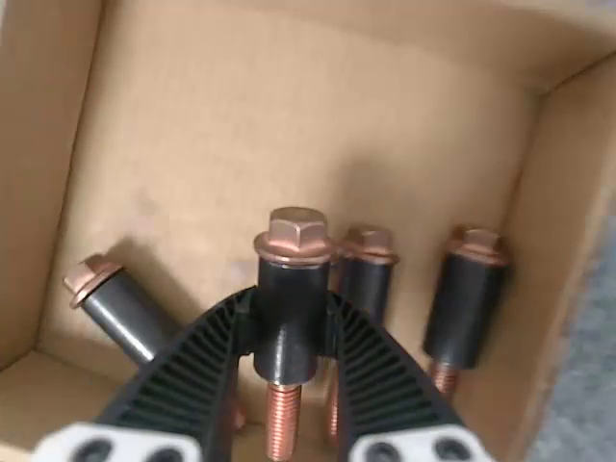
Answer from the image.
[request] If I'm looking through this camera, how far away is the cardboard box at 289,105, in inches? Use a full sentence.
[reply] Measured from the camera, the cardboard box at 289,105 is 5.8 in away.
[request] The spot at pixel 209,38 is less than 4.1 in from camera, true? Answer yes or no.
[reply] no
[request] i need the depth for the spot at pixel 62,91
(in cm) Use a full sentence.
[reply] From the lens, the spot at pixel 62,91 is about 13.3 cm away.
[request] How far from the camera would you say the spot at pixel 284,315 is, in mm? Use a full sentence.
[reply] The distance between the lens and the spot at pixel 284,315 is 103 mm.
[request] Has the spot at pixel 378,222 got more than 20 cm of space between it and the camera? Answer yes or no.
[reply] no
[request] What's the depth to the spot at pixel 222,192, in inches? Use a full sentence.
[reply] The camera is separated from the spot at pixel 222,192 by 5.9 in.
